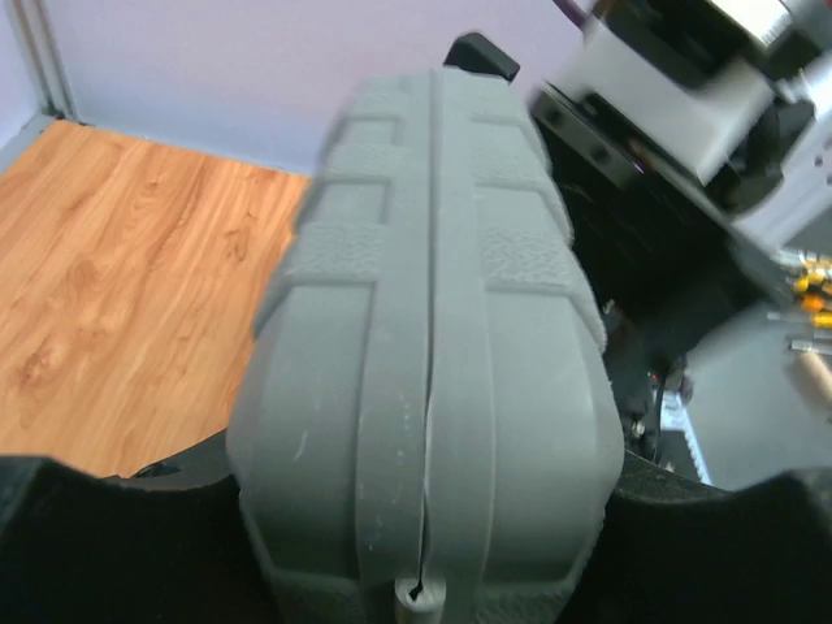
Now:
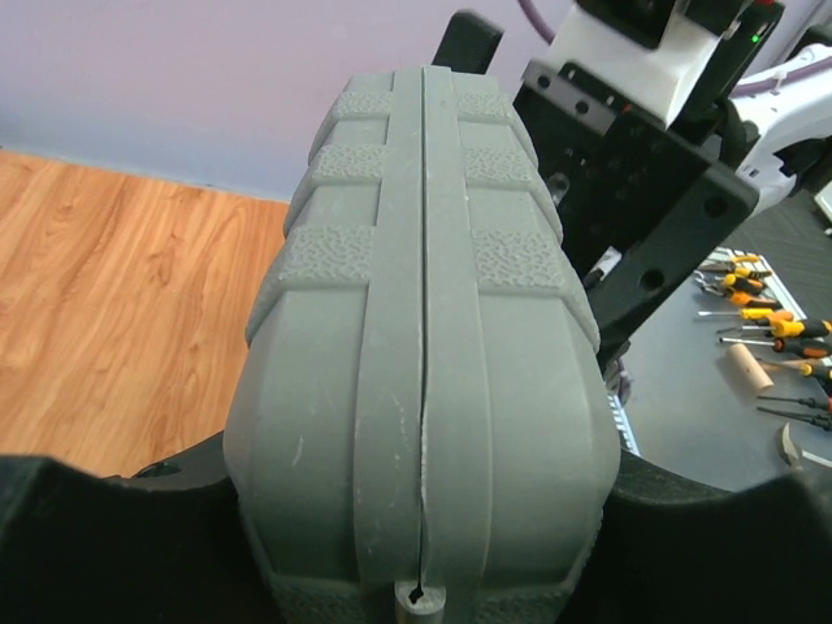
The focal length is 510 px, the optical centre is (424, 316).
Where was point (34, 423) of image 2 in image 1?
[124, 382]
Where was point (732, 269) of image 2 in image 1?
[804, 275]
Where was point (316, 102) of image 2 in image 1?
hidden
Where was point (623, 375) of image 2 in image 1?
[686, 374]
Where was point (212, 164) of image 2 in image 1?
[285, 147]
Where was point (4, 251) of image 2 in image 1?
[98, 222]
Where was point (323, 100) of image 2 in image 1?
hidden
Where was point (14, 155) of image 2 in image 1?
[108, 133]
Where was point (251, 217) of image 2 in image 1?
hidden
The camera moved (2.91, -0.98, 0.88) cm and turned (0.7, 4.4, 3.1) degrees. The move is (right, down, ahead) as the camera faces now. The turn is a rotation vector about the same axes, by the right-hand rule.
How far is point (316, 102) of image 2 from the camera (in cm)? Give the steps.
Match in image 1: hidden, so can't triangulate
Depth by eye ≈ 67.0 cm
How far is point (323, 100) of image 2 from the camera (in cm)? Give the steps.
Match in image 1: hidden, so can't triangulate
Depth by eye ≈ 66.9 cm
